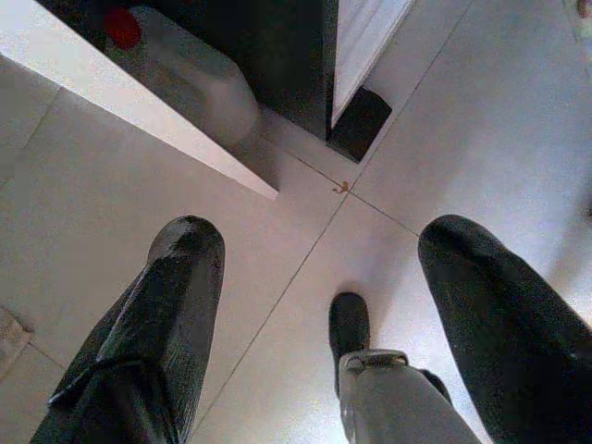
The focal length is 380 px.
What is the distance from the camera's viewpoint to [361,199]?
0.66 m

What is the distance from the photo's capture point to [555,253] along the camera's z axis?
62.9 cm

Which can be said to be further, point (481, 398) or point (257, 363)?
point (257, 363)

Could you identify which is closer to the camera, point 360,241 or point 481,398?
point 481,398

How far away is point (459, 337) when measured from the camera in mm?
83

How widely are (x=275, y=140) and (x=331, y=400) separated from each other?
1.550ft

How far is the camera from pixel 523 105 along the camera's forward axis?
644 mm

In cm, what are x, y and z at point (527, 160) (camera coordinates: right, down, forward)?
(39.2, -10.1, 63.9)

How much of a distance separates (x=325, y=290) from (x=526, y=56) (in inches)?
21.19

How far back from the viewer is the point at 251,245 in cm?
67.9

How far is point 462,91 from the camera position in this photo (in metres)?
0.65

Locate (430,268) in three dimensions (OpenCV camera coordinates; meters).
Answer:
(0.035, 0.013, 0.100)

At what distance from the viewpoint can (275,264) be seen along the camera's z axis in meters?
0.67

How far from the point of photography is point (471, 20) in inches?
25.98

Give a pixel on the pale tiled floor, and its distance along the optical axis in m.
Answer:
(480, 111), 0.649 m

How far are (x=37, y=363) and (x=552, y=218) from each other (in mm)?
984

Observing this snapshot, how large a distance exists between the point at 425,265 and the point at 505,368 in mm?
40

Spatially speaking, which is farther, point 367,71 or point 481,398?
point 367,71
